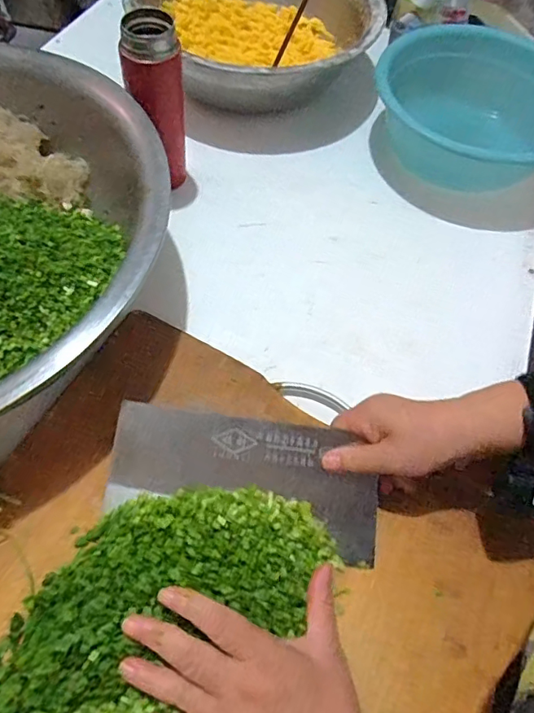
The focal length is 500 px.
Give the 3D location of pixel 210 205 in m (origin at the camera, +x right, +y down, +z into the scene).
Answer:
(-0.073, -0.195, 0.628)

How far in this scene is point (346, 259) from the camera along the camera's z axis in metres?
0.615

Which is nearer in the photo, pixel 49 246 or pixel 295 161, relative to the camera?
pixel 49 246

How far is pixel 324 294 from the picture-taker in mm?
588

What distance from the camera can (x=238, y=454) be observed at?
444 mm

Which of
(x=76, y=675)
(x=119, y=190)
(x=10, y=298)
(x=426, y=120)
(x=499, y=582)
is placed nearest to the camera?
(x=76, y=675)

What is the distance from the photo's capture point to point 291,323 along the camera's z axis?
0.561 meters

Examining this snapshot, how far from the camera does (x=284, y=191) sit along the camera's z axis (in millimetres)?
640

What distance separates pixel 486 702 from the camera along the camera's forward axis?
40.2 centimetres

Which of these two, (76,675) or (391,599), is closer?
(76,675)

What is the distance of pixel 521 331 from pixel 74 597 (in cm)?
52.4

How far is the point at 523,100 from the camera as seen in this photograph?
2.326 ft

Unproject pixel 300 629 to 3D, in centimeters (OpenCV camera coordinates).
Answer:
(2.4, 20.2, 40.1)

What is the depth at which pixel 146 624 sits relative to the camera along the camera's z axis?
35.1cm

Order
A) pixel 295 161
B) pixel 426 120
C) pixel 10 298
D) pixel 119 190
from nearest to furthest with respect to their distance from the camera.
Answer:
pixel 10 298, pixel 119 190, pixel 295 161, pixel 426 120

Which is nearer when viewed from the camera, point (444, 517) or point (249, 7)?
point (444, 517)

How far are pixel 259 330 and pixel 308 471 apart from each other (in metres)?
0.172

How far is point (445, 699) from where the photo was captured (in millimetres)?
402

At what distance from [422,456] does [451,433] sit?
28mm

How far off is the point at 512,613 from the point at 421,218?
0.437 meters

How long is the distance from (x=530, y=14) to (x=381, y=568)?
883 millimetres

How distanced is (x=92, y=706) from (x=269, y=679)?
0.123 meters

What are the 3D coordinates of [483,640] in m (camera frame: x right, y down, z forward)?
(0.165, 0.215, 0.421)
